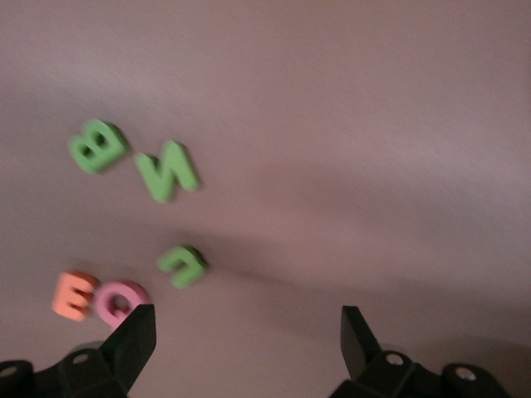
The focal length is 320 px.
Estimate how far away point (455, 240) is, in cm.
21.3
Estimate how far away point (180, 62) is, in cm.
19.9
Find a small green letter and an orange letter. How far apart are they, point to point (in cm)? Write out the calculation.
Small green letter: pixel (100, 145), depth: about 20.4 cm
Orange letter: pixel (76, 285), depth: about 21.8 cm
Gap across the image: about 9.6 cm
Depth gap = 21.8 - 20.4 = 1.4 cm
Total distance = sqrt(gap across the image^2 + depth gap^2) = sqrt(9.6^2 + 1.4^2) = 9.7 cm
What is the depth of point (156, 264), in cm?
22.2
